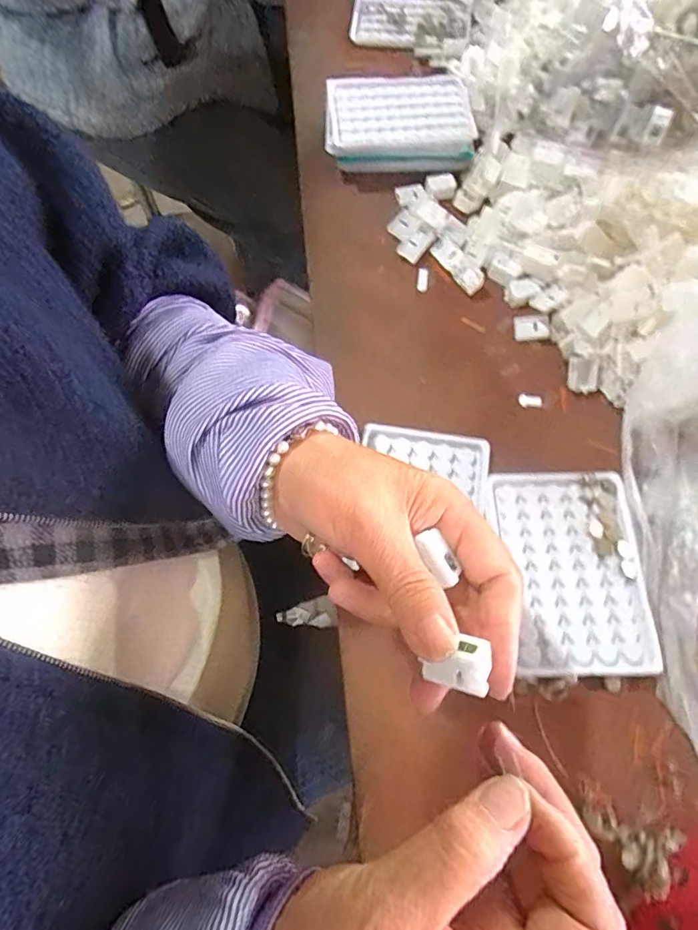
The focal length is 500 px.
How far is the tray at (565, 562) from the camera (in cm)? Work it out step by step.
Opposite edges: (553, 473), (591, 676)
Real span ≈ 13.9 cm
Span in pixels = √((591 − 553)² + (676 − 473)²) = 207 px
Distance from the camera = focal length × real span ÷ span in pixels = 500 × 13.9 ÷ 207 = 33.6 cm
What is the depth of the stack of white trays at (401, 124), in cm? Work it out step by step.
Opposite edges: (324, 127), (475, 125)
Real span ≈ 14.4 cm
Span in pixels = √((475 − 324)² + (127 − 125)²) = 151 px
Distance from the camera = focal length × real span ÷ span in pixels = 500 × 14.4 ÷ 151 = 47.7 cm
